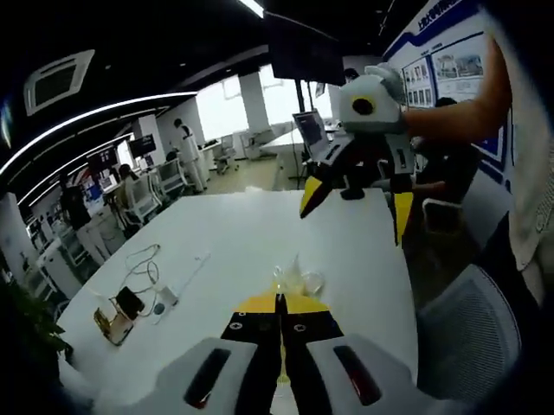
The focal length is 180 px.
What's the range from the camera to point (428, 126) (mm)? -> Roughly 187 mm.
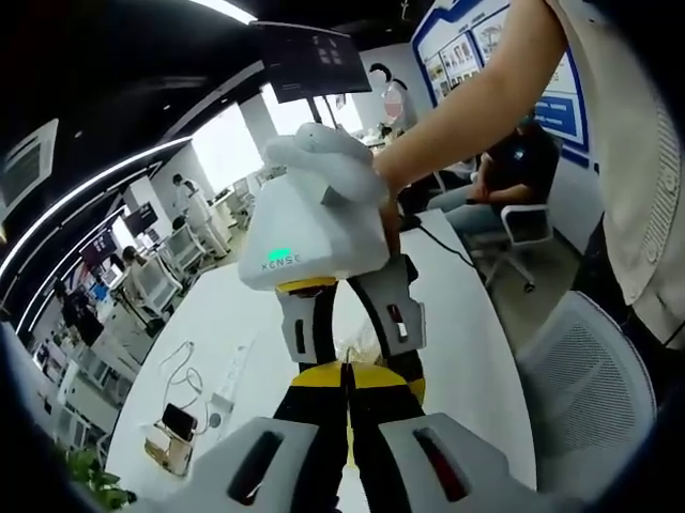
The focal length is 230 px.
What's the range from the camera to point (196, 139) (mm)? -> Roughly 4136 mm.
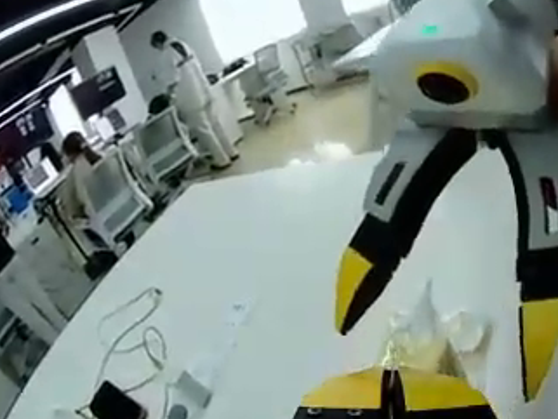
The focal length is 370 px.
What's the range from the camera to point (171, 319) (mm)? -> Roughly 671 mm.
